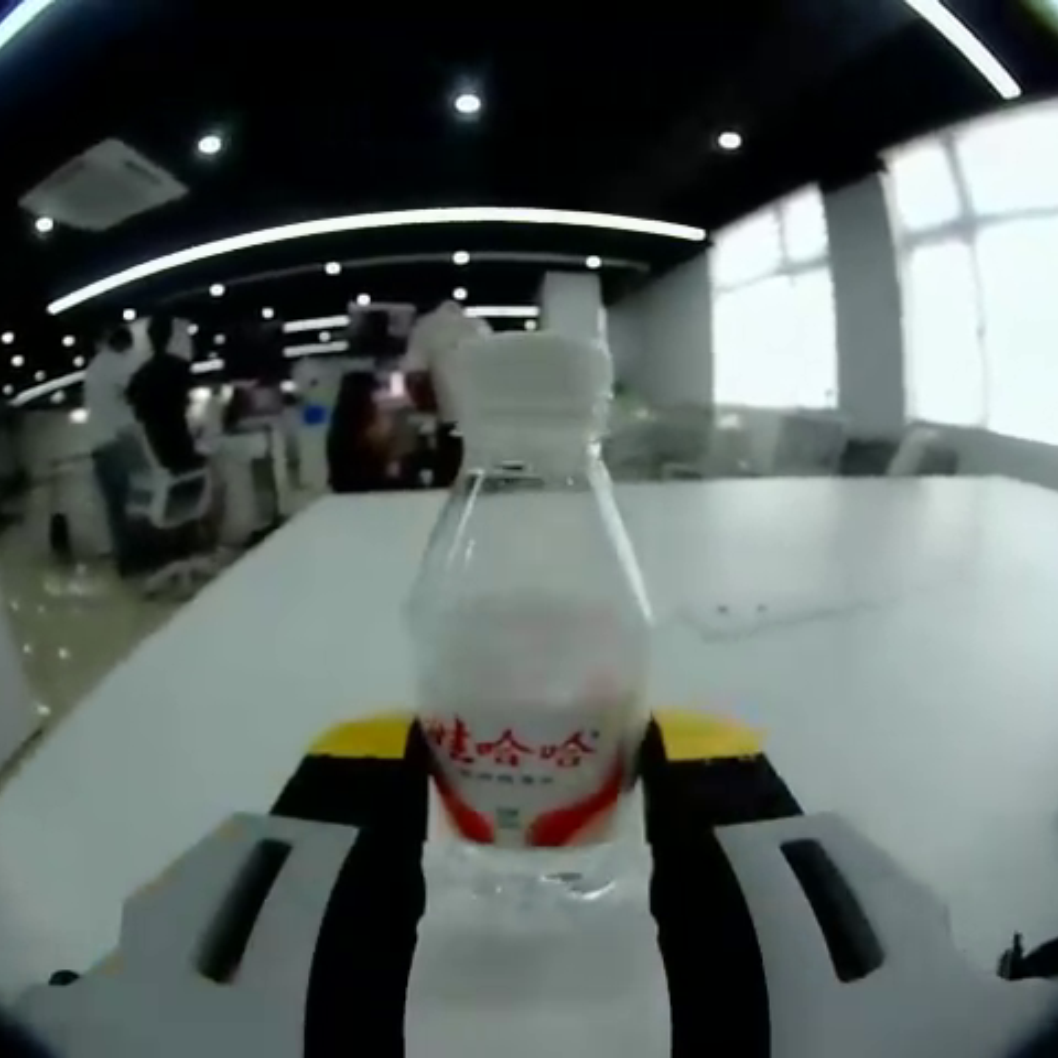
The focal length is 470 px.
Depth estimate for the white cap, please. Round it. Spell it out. Four inches.
